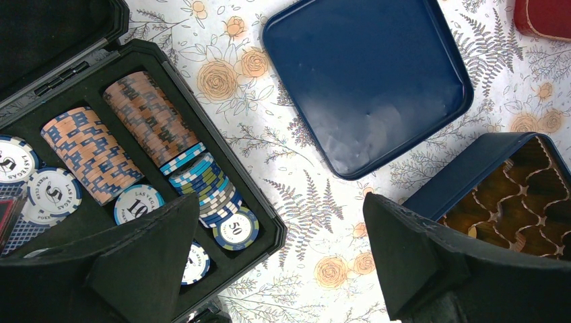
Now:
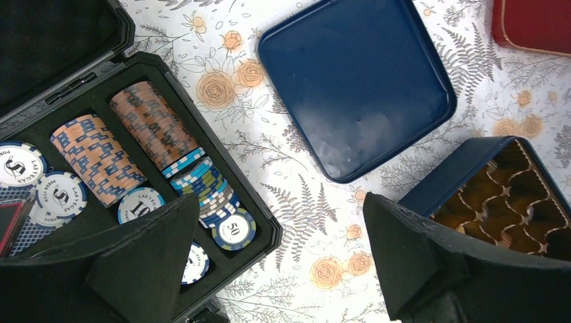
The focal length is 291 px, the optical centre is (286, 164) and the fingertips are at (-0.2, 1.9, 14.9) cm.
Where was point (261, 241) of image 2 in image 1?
[264, 241]
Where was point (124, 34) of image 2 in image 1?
[117, 20]
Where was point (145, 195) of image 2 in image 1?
[142, 193]
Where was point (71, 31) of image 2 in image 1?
[60, 17]
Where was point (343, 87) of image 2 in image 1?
[353, 78]
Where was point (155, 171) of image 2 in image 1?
[152, 167]
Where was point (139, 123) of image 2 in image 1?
[135, 117]
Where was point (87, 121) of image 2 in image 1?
[79, 114]
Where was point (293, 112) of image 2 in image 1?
[299, 104]
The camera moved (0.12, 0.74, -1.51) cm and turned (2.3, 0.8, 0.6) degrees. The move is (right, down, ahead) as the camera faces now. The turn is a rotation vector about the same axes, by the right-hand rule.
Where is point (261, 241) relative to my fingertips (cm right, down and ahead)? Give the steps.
Match in image 1: (264, 241)
Lens distortion: small
Corrected for the turn = (264, 241) rotated by (-2.3, -0.8, -0.6) degrees = (261, 254)
Parallax in y = 254 − 241 = 13 px
Pixels from centre = 254 − 164 = 90 px
Depth = (focal length × move down − pixels from centre × move ahead) / parallax = (291 × 0.74 − 90 × (-1.51)) / 13 = (215.34 − (-135.9)) / 13 = 351.24 / 13 = 27.0 cm
Right of the camera = (x − centre x) × depth / focal length = (261 − 286) × 27.0 / 291 = -2.3 cm
Down from the camera = (y − centre y) × depth / focal length = (241 − 164) × 27.0 / 291 = 7.1 cm
Offset = (right, down, depth) − fingertips = (-2.3, 7.1, 27.0) − (-0.2, 1.9, 14.9) = (-2.1, 5.2, 12.1) cm
Between the fingers? no
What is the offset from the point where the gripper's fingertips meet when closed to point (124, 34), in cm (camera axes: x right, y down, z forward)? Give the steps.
Match in image 1: (117, 20)
Lens distortion: small, but the point shifts too little to triangulate reliably
Depth ≈ 22.9 cm
Right of the camera ≈ -13.0 cm
Down from the camera ≈ -10.4 cm
Offset = (right, down, depth) − fingertips = (-13.0, -10.4, 22.9) − (-0.2, 1.9, 14.9) = (-12.8, -12.3, 8.0) cm
Between the fingers? no
